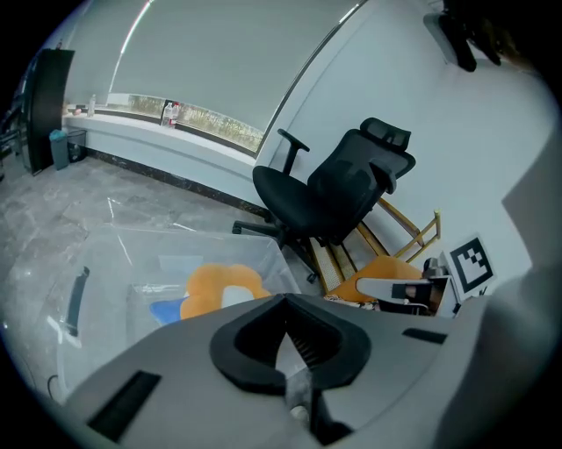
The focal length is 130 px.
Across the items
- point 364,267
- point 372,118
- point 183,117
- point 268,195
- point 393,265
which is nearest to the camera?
point 393,265

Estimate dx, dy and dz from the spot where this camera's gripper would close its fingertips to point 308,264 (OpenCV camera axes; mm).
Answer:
(157, 194, 715)

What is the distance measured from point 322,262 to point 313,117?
100.2 cm

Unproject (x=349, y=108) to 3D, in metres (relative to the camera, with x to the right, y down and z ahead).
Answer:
(0.453, -0.808, 0.684)

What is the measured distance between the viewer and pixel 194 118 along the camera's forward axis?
81.5 centimetres

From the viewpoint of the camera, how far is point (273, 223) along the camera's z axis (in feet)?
3.54

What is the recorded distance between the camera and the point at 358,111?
694mm

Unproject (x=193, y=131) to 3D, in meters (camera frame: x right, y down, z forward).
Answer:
(-0.744, -0.793, 0.856)

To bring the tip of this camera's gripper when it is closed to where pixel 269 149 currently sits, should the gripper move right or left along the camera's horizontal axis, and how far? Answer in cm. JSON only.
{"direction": "left", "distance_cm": 9.9}

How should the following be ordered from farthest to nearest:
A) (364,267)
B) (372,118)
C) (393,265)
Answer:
(372,118) → (364,267) → (393,265)

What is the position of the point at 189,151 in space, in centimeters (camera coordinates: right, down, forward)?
(-63.0, -50.4, 72.6)

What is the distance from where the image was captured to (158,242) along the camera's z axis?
319 mm

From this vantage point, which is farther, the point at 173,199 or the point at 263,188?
the point at 173,199

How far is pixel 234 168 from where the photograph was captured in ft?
2.79

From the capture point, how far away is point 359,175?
690 mm

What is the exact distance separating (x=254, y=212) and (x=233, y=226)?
0.31 meters

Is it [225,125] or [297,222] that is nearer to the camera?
[297,222]

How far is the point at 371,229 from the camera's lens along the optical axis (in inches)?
39.37

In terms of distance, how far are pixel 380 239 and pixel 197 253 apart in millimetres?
1171

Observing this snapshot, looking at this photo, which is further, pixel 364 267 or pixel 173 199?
pixel 173 199

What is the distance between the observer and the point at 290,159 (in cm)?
77.8

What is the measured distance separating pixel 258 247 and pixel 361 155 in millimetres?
809

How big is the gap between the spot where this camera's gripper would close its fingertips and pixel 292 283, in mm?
325

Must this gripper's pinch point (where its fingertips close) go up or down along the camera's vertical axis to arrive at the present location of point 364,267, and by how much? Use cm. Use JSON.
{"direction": "down", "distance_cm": 8.2}

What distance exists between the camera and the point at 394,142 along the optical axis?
586 mm

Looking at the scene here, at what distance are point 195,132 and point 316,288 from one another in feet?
5.00

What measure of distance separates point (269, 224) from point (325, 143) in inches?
29.38
